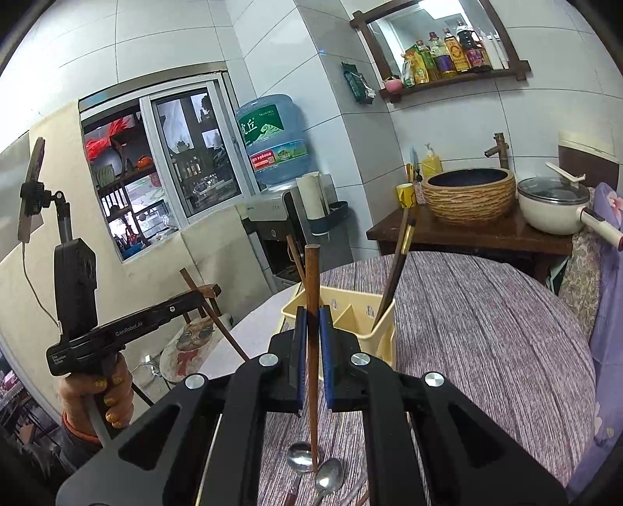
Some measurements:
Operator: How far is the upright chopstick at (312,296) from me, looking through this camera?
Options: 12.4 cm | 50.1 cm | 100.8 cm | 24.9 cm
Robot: 12.4 cm
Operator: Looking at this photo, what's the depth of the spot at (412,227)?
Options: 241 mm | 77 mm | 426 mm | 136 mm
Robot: 241 mm
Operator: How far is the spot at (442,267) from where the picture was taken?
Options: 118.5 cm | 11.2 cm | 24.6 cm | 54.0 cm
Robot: 54.0 cm
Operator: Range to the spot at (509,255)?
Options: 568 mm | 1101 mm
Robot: 568 mm
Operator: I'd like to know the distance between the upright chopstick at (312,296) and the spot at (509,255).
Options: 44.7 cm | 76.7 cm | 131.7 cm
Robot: 76.7 cm
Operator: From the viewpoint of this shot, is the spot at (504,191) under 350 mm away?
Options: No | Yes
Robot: No
